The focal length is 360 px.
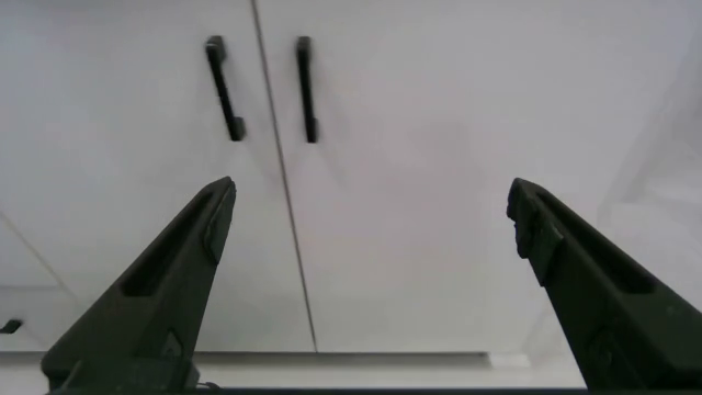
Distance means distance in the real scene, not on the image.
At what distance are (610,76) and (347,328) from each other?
53.5 centimetres

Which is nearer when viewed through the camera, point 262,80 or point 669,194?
point 262,80

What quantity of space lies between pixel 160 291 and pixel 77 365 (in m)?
0.019

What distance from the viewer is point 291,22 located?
319mm

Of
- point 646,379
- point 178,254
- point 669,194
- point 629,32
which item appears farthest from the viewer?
point 669,194

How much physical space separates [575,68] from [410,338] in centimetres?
51.8

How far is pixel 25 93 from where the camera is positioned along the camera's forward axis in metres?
0.367

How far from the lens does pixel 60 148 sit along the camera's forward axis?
16.12 inches

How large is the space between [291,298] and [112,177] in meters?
0.315

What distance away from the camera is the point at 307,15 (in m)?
0.314

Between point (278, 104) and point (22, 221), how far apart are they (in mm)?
414

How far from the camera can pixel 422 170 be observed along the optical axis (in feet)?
1.378

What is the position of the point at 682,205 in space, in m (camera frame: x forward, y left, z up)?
(0.446, -0.424, -0.008)

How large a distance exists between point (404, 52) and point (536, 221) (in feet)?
0.877

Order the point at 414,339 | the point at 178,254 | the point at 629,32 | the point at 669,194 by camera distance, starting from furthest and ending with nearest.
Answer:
the point at 414,339 → the point at 669,194 → the point at 629,32 → the point at 178,254

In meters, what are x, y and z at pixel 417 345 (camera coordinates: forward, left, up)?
(0.687, -0.134, -0.282)

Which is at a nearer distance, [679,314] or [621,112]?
[679,314]

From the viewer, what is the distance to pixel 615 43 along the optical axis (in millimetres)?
325

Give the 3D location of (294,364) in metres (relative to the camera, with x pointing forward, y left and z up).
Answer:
(0.694, 0.104, -0.323)

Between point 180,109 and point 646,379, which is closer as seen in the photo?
point 646,379

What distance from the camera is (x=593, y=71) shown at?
13.47 inches

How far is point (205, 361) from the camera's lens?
2.293ft

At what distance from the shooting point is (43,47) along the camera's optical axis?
0.336 metres
